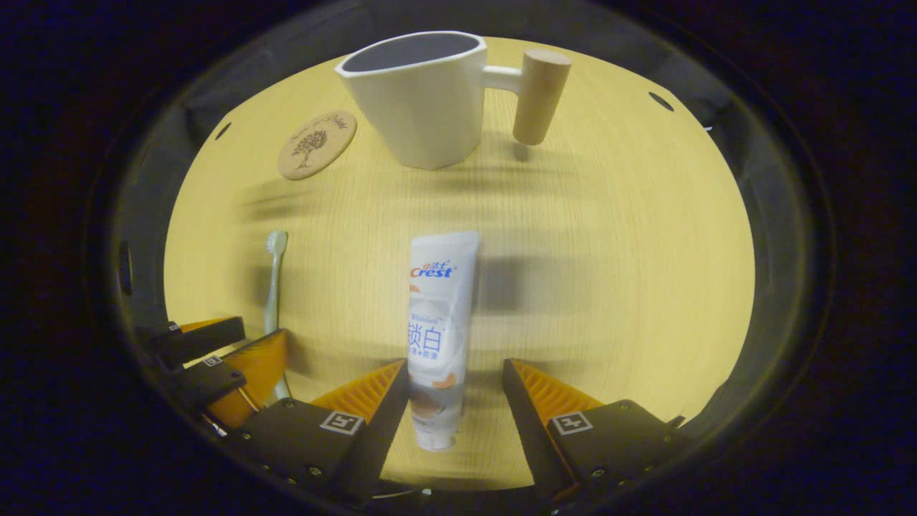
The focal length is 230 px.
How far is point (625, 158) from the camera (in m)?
0.150
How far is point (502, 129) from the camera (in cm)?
15.6
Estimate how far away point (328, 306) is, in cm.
14.7
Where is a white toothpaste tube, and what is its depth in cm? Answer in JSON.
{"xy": [450, 299], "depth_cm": 12.1}
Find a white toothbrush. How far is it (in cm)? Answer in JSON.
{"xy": [278, 235], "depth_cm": 14.2}
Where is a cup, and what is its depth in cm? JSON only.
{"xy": [412, 104], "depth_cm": 8.4}
